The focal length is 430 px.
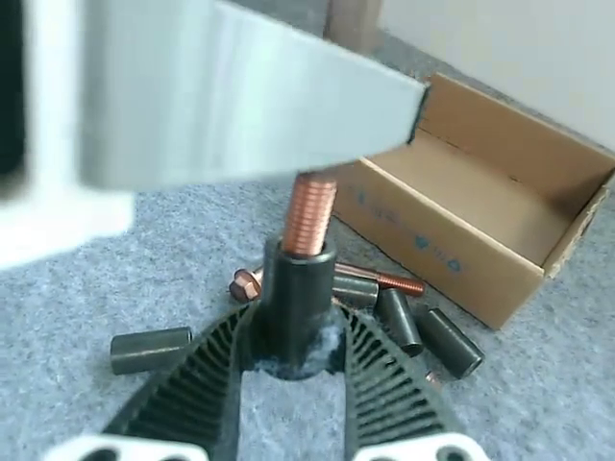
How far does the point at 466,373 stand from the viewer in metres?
0.213

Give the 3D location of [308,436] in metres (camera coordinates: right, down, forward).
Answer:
(-0.004, 0.090, 0.190)

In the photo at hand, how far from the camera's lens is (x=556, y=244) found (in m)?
0.291

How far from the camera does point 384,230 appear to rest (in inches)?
10.16

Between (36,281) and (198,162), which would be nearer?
(198,162)

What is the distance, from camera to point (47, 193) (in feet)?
0.153

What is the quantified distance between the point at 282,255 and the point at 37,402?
0.512 ft

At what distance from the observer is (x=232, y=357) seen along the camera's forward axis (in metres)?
0.099

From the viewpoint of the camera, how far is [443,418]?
0.082 metres

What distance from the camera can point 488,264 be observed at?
0.719 ft

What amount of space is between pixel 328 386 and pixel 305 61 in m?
0.177

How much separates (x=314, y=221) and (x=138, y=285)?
0.170m

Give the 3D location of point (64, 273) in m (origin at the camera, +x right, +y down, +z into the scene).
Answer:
(-0.134, 0.022, 0.229)

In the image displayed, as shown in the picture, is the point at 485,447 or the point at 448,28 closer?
the point at 485,447

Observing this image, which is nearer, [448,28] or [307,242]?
[307,242]

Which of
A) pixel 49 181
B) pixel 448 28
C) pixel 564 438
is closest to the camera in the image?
pixel 49 181

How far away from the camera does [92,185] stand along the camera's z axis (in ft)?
0.157

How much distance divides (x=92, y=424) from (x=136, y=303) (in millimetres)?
60

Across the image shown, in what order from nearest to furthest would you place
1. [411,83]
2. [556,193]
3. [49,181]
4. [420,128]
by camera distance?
1. [49,181]
2. [411,83]
3. [556,193]
4. [420,128]

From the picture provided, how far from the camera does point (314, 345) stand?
0.345 feet

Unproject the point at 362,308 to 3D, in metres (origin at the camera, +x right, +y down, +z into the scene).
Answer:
(0.024, 0.042, 0.234)

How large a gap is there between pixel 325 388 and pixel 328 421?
15 mm
